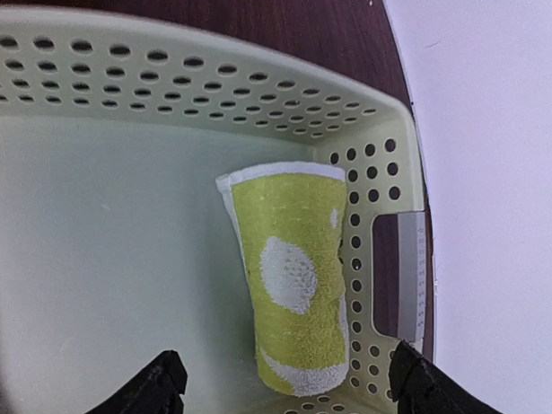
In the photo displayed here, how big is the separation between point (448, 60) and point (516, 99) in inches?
3.85

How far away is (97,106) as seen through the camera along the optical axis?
127mm

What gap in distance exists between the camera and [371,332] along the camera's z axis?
18.2cm

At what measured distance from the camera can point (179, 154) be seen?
0.558 ft

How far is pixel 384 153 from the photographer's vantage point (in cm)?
17.5

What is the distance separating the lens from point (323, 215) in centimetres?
15.1

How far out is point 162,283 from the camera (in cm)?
15.9

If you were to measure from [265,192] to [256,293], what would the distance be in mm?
53

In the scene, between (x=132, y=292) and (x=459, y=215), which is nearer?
(x=132, y=292)

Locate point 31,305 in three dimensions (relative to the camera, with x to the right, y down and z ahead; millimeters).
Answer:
(-127, 51, 117)

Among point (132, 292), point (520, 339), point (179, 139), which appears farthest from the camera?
point (520, 339)

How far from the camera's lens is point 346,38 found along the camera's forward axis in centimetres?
26.2

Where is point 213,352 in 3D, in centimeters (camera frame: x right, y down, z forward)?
(-4.0, 9.0, 17.2)

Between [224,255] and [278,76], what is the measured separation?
10.9 centimetres

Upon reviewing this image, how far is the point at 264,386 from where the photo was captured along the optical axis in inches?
7.47

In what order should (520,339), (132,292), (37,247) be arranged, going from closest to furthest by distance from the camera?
(37,247)
(132,292)
(520,339)

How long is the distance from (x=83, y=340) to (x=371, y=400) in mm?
189

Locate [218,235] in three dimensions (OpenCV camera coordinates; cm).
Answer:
(-3.5, 1.7, 18.1)

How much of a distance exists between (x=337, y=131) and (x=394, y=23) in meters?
0.275

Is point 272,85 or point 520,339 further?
point 520,339

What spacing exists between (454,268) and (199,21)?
1.213 ft

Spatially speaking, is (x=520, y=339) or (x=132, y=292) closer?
(x=132, y=292)

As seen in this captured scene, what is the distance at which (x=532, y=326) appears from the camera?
0.785ft
